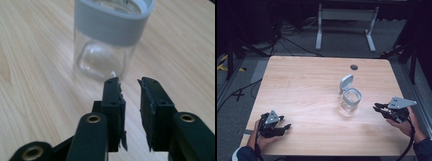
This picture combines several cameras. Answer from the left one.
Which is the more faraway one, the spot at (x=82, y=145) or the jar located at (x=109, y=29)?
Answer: That's the jar located at (x=109, y=29).
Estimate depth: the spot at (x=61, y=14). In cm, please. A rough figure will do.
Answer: Maybe 29cm.
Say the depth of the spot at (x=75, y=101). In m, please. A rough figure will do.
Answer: I'd estimate 0.21m.
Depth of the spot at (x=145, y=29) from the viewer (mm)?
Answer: Roughly 307mm.
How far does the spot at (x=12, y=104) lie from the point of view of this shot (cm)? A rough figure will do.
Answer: 19cm from the camera.
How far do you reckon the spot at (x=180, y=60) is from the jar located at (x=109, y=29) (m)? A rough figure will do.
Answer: About 0.16m.
